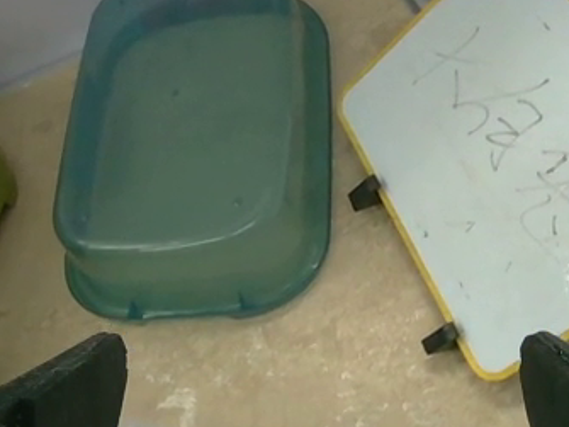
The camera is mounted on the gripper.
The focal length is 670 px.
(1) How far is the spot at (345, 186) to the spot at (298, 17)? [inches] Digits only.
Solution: 6.6
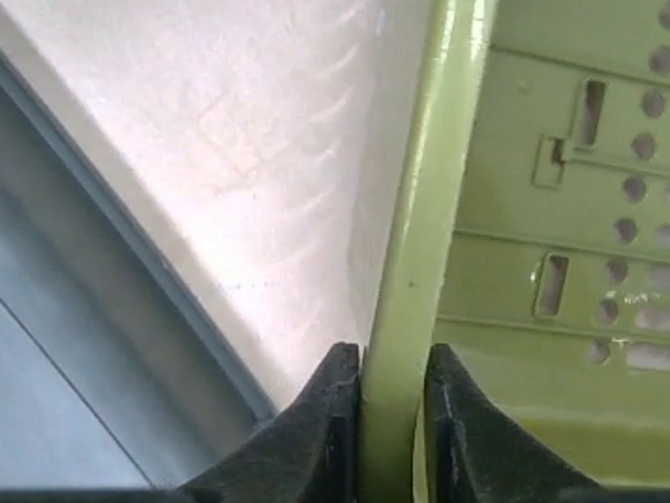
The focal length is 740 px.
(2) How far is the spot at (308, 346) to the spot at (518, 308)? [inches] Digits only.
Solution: 3.2
